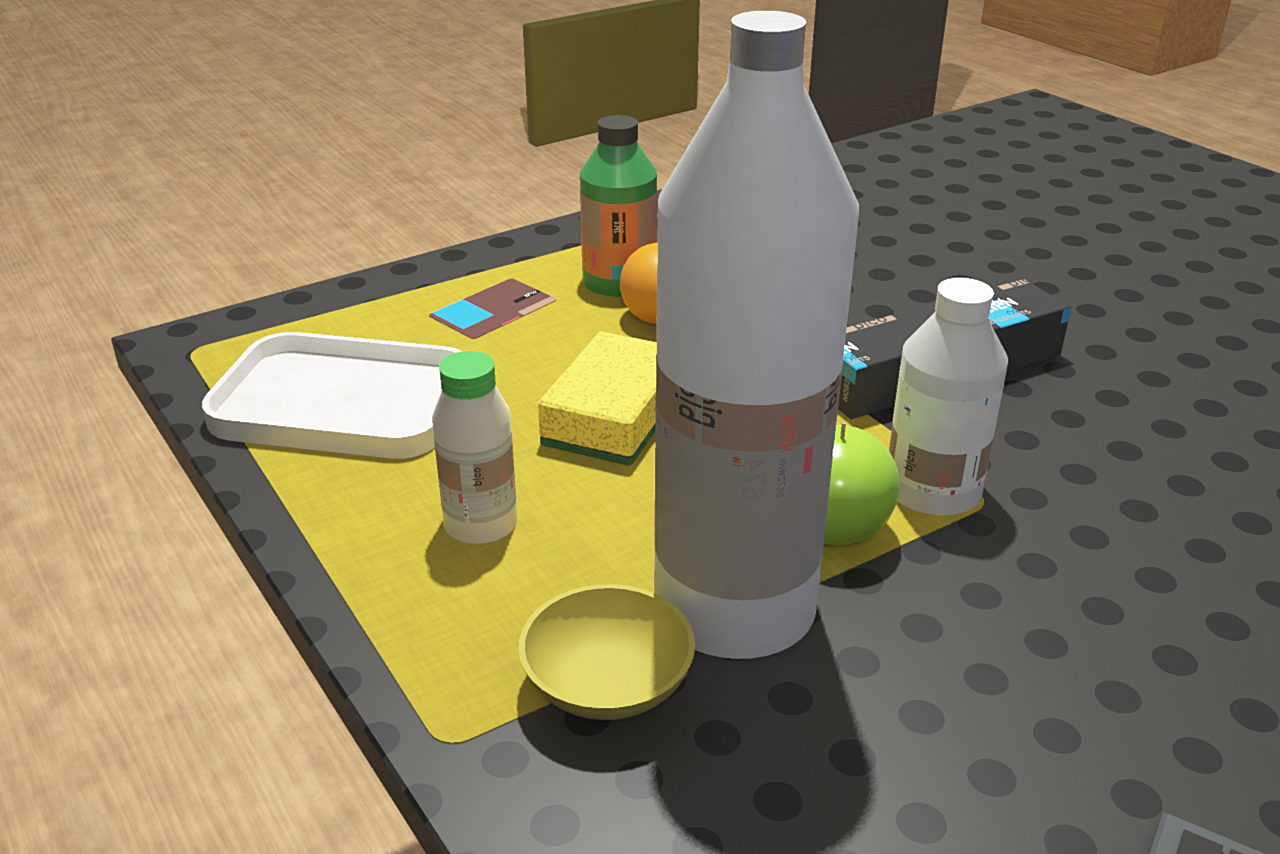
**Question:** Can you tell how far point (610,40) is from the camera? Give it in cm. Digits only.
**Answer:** 301

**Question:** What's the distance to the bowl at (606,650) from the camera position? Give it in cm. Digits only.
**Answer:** 63

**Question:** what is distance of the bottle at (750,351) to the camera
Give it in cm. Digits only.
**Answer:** 53

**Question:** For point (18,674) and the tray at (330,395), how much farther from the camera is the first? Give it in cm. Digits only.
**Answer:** 70

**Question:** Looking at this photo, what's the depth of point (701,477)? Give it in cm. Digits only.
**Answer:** 58

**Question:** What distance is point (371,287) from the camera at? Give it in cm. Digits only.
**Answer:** 98

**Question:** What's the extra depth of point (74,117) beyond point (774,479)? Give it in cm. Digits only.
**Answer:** 263

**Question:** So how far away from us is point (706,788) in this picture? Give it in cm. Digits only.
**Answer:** 56

